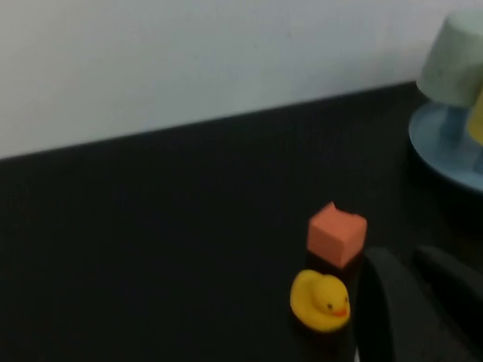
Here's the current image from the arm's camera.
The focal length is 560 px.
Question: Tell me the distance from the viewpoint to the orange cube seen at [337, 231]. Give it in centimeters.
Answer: I'd say 51.5 cm.

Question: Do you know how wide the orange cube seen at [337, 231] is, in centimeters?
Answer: Around 5.6 cm across.

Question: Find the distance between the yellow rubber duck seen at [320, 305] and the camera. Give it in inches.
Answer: Roughly 18.0 in.

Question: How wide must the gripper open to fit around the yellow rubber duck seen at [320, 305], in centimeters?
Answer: 5.0 cm wide.

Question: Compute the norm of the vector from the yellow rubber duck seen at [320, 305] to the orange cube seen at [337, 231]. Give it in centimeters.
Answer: I get 8.2 cm.

